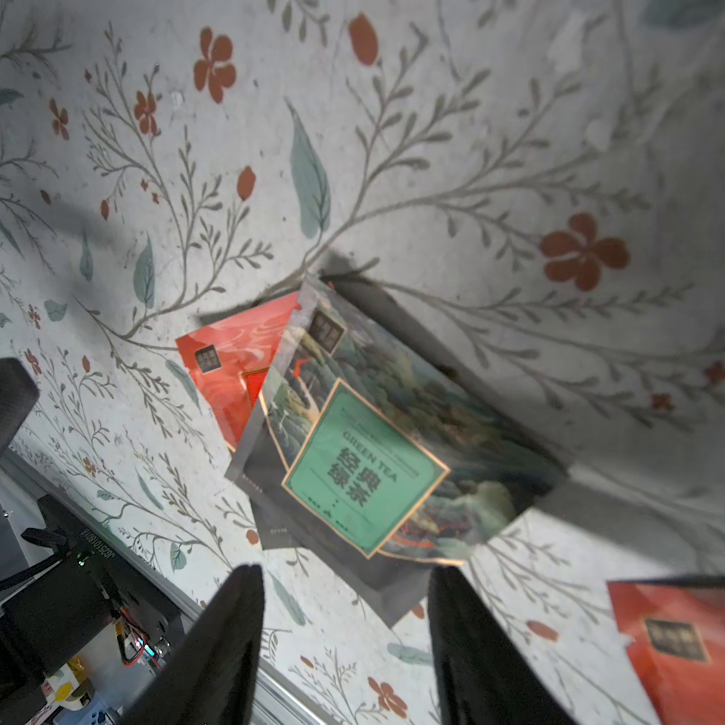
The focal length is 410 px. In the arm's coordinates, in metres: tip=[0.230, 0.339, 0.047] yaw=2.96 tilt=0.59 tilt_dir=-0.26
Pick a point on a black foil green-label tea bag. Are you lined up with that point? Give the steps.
Black foil green-label tea bag: pixel (365, 469)
Going straight down, the gripper lands at: (408, 508)
Gap right in the picture ≈ -0.014 m
Gap up in the picture ≈ 0.008 m
Picture right, in the arm's axes = (cos(yaw), sin(yaw)) = (cos(2.96), sin(2.96)) = (-0.984, 0.181)
Picture up, in the arm's axes = (-sin(yaw), cos(yaw)) = (-0.181, -0.984)
Move = gap right × picture right + gap up × picture up = -0.014 × (-0.984, 0.181) + 0.008 × (-0.181, -0.984) = (0.012, -0.010) m
Target = tip + move = (0.230, 0.339) + (0.012, -0.010) = (0.242, 0.329) m
Length of the move = √(0.012² + (-0.010)²) = 0.016 m
Lined up (within 0.02 m)? 0.016 < 0.02, so yes
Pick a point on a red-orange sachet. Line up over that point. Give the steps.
Red-orange sachet: pixel (229, 370)
Going straight down, the gripper lands at: (408, 508)
Gap right in the picture ≈ -0.073 m
Gap up in the picture ≈ 0.020 m
Picture right, in the arm's axes = (cos(yaw), sin(yaw)) = (cos(2.96), sin(2.96)) = (-0.984, 0.181)
Picture up, in the arm's axes = (-sin(yaw), cos(yaw)) = (-0.181, -0.984)
Move = gap right × picture right + gap up × picture up = -0.073 × (-0.984, 0.181) + 0.020 × (-0.181, -0.984) = (0.068, -0.033) m
Target = tip + move = (0.230, 0.339) + (0.068, -0.033) = (0.298, 0.306) m
Length of the move = √(0.068² + (-0.033)²) = 0.076 m
Lined up before the move (within 0.02 m)? 0.076 ≥ 0.02, so no
